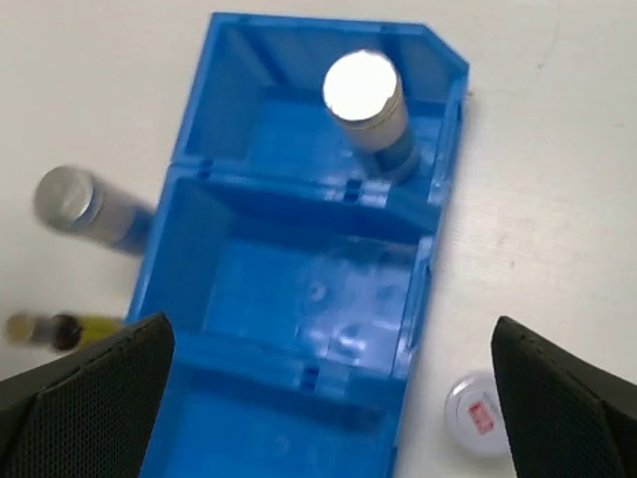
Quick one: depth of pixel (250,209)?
21.1 inches from the camera.
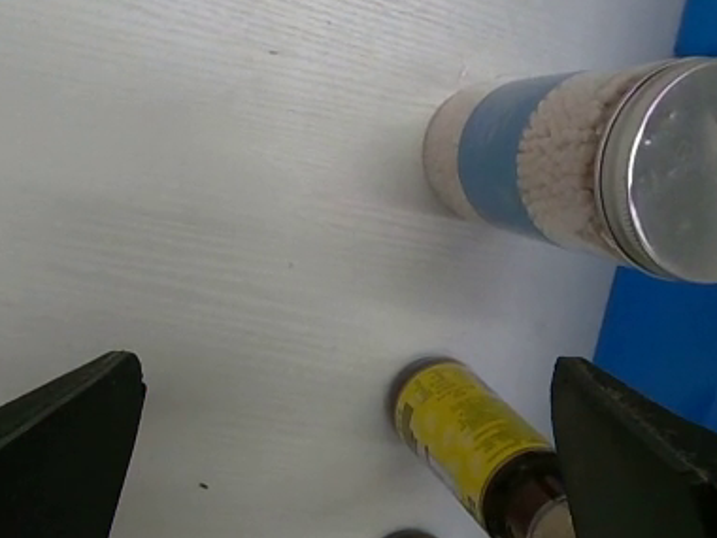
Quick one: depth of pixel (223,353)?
12.3 inches from the camera.
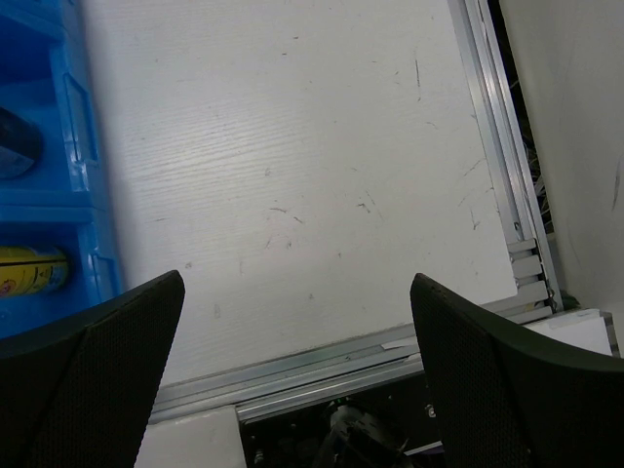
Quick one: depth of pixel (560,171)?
17.2 inches from the camera.
